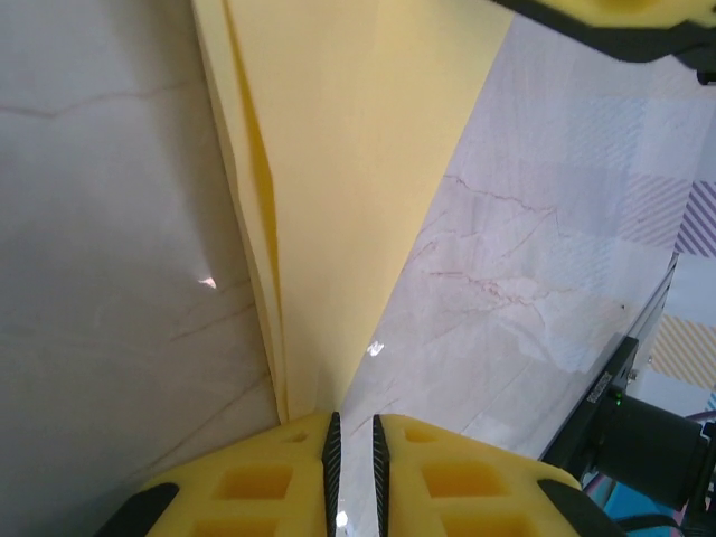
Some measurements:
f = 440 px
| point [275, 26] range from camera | 6 cm. |
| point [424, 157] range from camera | 10 cm. |
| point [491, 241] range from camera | 13 cm. |
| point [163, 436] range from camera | 7 cm. |
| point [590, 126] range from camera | 17 cm. |
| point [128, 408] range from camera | 6 cm. |
